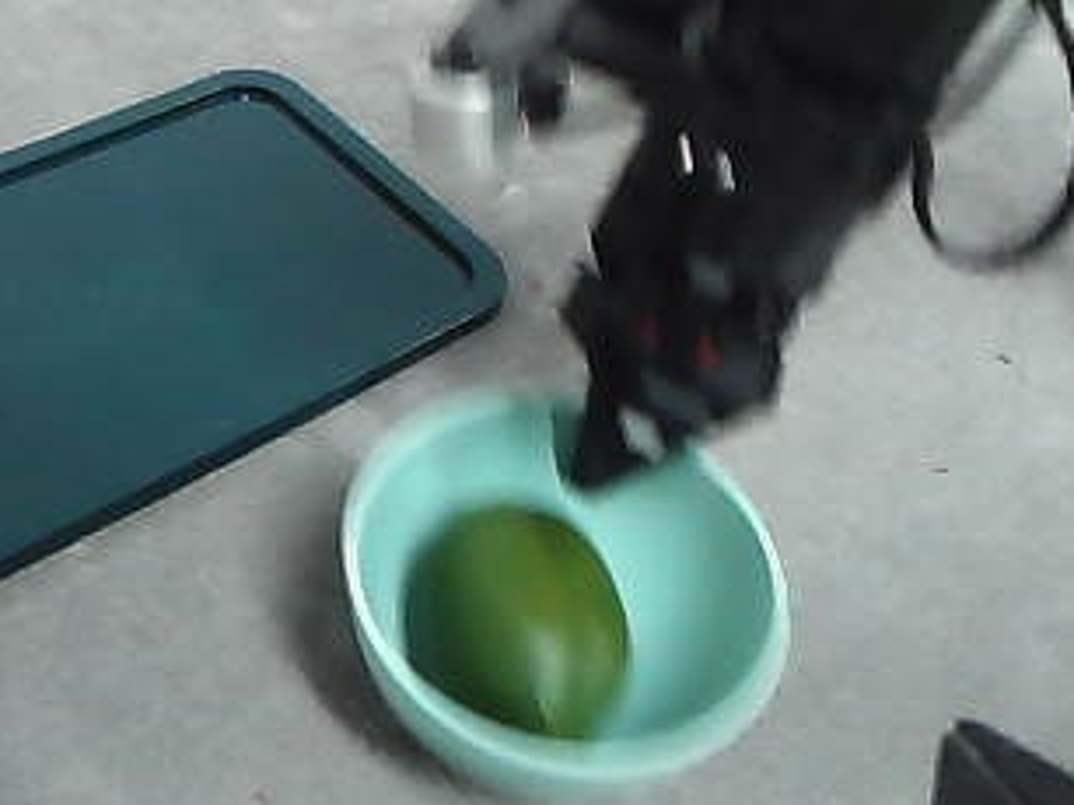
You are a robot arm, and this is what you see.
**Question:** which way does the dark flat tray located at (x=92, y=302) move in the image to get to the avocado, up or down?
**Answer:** down

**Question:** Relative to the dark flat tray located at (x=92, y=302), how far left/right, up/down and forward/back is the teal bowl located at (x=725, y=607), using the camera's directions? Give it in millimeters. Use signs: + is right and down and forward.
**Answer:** +197, +92, -103

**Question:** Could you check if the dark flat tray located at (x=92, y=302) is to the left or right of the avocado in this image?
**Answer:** left

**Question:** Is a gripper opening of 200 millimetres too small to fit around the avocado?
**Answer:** no

